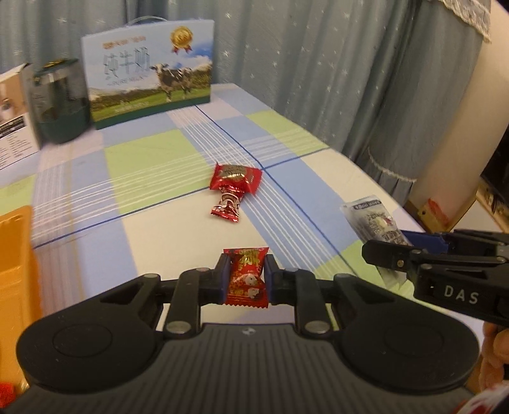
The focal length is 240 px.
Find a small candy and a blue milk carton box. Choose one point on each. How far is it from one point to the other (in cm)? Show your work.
Small candy: at (244, 178), depth ≈ 30.8 cm
Blue milk carton box: at (142, 69), depth ≈ 38.5 cm
Difference in the image plane ≈ 31.0 cm
Depth difference = 38.5 - 30.8 = 7.7 cm
Straight-line distance = √(difference in the image plane² + depth difference²) = √(31.0² + 7.7²) = 31.9 cm
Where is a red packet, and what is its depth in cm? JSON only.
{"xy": [246, 286], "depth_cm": 13.4}
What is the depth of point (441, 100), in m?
0.778
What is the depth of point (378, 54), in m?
0.933
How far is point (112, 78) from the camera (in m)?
0.360
